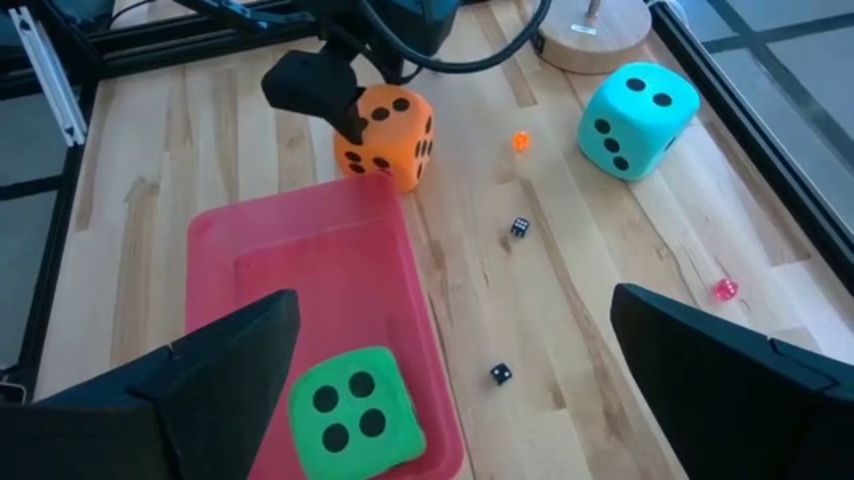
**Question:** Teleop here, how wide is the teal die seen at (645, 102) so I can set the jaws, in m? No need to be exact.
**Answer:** 0.08m.

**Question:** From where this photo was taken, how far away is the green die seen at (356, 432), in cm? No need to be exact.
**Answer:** 28cm.

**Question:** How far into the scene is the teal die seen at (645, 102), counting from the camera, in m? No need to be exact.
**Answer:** 0.39m.

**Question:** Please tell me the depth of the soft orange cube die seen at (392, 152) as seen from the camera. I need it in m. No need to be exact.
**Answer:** 0.39m.

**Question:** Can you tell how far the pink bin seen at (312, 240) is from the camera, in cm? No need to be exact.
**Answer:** 44cm.

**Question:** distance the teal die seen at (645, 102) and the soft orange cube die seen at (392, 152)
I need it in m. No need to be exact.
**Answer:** 0.23m.

